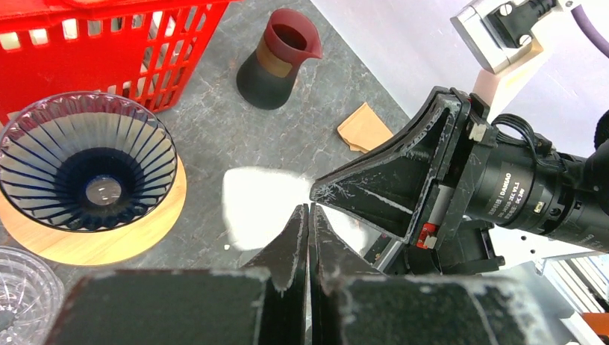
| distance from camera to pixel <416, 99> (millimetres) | 683 |
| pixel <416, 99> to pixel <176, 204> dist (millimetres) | 572 |
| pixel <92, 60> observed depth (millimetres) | 265 |
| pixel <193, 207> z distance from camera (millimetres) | 413 |
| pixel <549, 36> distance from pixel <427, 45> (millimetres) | 494 |
